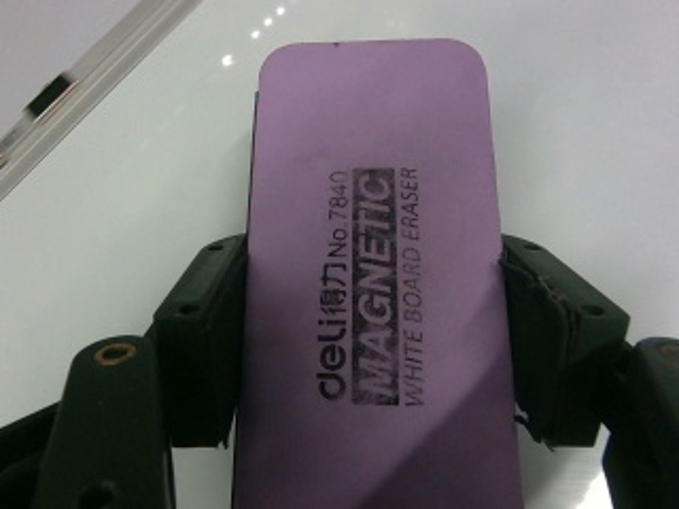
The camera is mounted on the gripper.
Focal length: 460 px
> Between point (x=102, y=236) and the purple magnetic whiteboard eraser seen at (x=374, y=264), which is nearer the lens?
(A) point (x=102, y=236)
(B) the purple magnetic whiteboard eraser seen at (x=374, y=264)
B
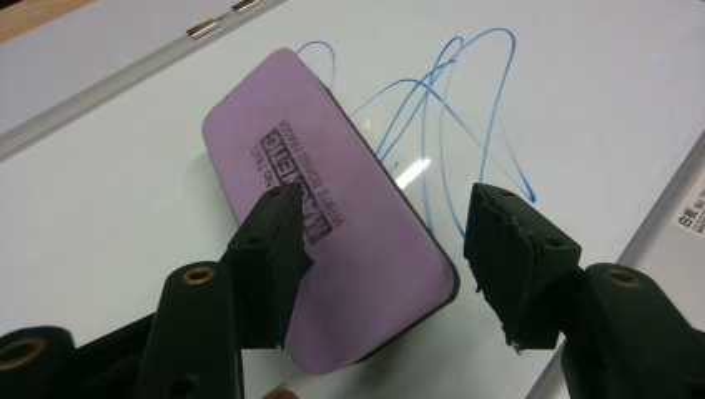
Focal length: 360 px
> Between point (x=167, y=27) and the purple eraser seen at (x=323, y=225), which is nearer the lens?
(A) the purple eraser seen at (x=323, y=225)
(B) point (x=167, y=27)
A
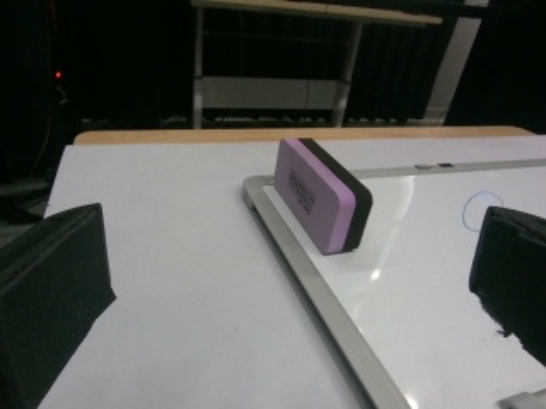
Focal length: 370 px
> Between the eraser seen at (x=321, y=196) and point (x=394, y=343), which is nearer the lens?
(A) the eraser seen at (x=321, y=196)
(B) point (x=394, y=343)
B
